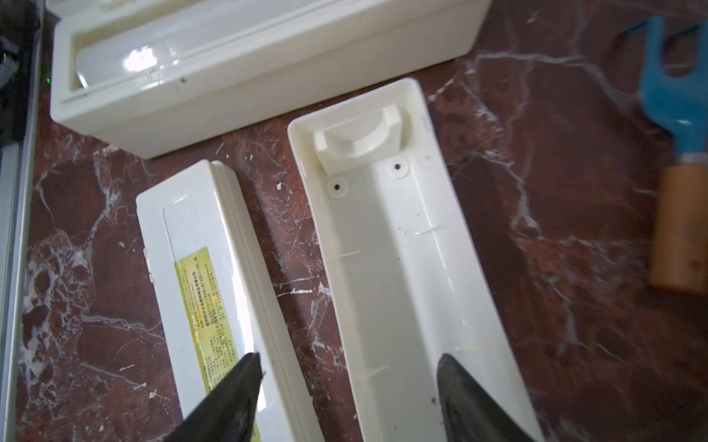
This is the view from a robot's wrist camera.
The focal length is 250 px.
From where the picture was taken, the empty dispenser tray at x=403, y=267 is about eight inches away.
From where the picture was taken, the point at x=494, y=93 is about nine inches away.
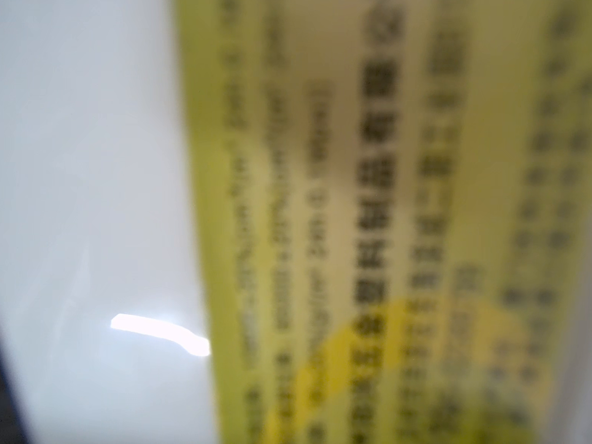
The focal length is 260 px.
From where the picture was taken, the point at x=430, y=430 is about two inches away.
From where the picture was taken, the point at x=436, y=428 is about two inches away.
